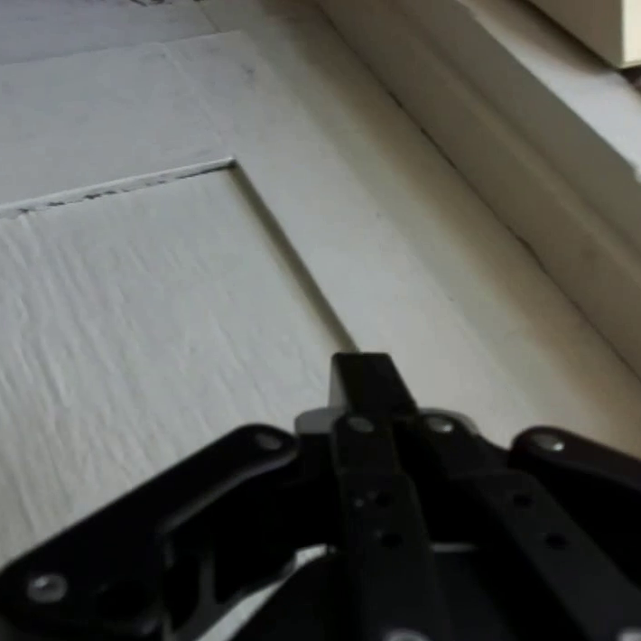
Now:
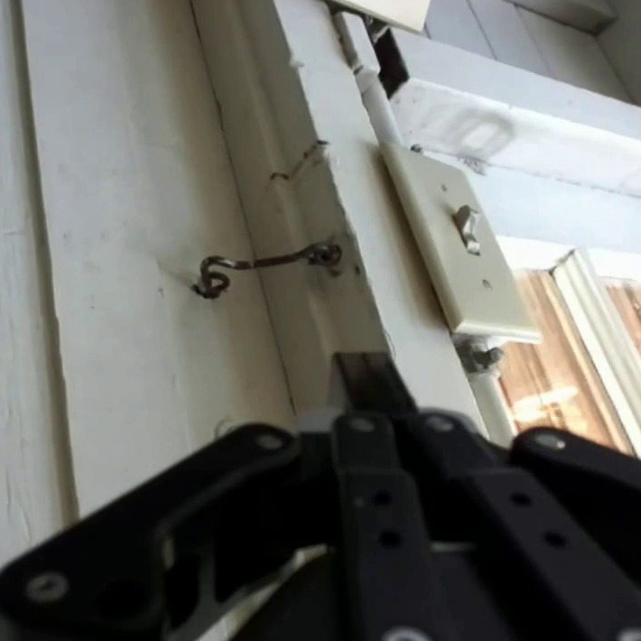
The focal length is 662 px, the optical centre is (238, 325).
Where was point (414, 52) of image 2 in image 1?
out of view
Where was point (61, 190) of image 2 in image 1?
hidden
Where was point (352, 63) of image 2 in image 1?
out of view
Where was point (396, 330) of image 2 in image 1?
out of view
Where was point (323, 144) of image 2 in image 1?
out of view
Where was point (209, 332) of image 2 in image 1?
out of view
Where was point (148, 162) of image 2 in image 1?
[507, 370]
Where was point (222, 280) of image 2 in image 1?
out of view
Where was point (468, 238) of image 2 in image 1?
out of view
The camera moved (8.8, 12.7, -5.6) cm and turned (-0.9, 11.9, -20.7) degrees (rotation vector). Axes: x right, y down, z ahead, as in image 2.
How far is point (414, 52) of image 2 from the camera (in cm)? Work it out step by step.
Match in image 1: out of view, so can't triangulate
Depth ≈ 40.5 cm
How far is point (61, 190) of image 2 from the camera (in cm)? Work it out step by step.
Match in image 1: hidden, so can't triangulate
Depth ≈ 30.7 cm
